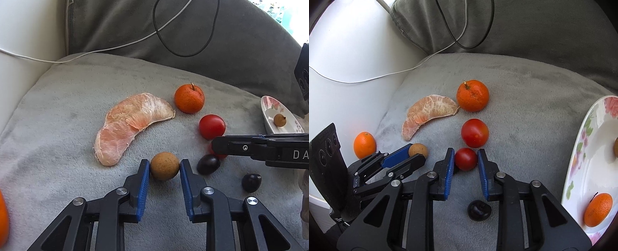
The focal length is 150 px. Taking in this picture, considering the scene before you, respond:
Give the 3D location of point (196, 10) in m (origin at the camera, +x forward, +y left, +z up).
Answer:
(0.184, -0.067, 0.199)

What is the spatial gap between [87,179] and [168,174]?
71 mm

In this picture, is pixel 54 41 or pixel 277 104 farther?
pixel 277 104

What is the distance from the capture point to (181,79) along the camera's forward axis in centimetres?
23.8

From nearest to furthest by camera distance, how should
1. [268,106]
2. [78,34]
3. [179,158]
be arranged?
1. [179,158]
2. [78,34]
3. [268,106]

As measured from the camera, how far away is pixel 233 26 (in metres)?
0.195

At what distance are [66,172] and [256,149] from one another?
167 mm

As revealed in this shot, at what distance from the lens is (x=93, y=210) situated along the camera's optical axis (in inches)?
2.62

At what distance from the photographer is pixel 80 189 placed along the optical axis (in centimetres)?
10.4

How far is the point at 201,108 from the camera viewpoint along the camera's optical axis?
0.616 feet

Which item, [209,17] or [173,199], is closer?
[173,199]

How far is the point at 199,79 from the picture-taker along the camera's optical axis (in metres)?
0.252

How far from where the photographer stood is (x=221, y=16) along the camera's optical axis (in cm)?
18.6

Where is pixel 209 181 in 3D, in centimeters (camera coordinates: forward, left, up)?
(13.6, -5.7, -5.9)

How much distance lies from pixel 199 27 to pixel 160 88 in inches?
5.53

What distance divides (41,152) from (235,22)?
350mm

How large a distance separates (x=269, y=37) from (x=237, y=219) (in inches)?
13.28

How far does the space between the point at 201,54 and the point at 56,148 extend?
11.20 inches

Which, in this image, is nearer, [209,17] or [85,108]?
[85,108]

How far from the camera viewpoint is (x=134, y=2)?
0.582 ft

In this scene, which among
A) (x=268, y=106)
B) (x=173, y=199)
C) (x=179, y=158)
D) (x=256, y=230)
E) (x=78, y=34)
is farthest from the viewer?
(x=268, y=106)

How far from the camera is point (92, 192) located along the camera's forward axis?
105 mm

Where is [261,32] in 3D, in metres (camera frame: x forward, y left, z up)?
(0.188, -0.214, 0.192)
